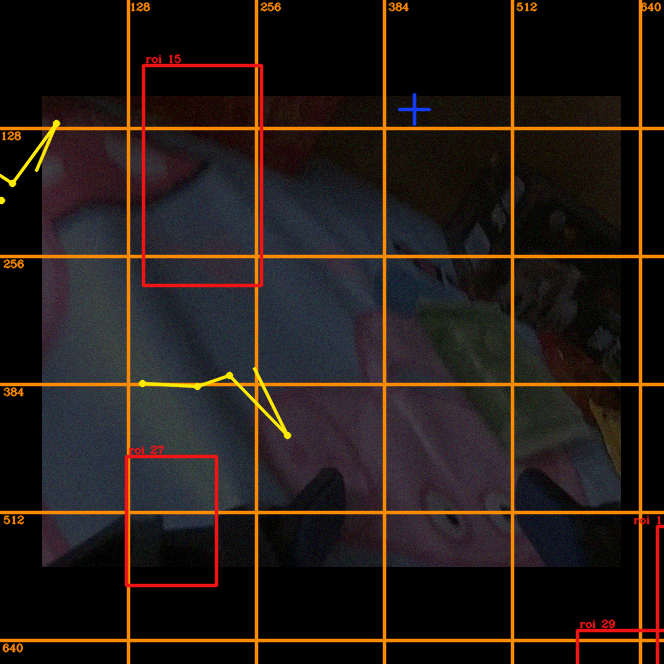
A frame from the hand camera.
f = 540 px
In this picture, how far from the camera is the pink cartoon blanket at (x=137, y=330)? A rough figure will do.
170 millimeters.
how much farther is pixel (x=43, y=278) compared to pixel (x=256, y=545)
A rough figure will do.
85 millimeters.
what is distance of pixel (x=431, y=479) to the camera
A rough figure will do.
188 millimeters.
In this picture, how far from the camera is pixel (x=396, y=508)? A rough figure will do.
170 millimeters.
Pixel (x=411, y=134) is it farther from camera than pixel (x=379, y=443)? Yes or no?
Yes.
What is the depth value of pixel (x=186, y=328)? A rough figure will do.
184 millimeters.
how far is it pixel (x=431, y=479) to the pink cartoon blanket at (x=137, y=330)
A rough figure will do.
115 millimeters.
